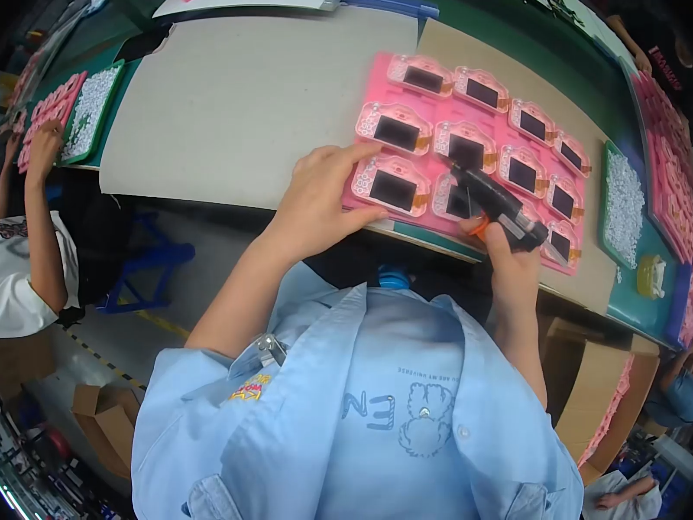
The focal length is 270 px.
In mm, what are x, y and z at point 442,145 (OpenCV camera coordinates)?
(111, -135, 276)

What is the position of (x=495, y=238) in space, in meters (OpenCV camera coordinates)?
(0.136, -0.021, 0.216)

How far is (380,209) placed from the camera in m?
0.272

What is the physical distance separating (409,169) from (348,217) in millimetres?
95

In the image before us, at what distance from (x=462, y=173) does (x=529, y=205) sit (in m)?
0.137

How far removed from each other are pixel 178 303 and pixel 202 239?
36.1cm

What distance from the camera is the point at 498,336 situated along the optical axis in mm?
279

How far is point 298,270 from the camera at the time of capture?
45.4 cm

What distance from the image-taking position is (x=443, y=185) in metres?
0.279

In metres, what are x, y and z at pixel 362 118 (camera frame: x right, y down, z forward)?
(0.019, -0.161, 0.271)

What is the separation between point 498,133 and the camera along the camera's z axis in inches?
11.12

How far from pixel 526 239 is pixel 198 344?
1.236 feet

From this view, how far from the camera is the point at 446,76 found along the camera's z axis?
0.271 meters

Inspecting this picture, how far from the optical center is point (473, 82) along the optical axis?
0.896ft

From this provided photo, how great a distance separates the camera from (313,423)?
5.36 inches

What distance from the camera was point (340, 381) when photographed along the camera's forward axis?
15.9 cm
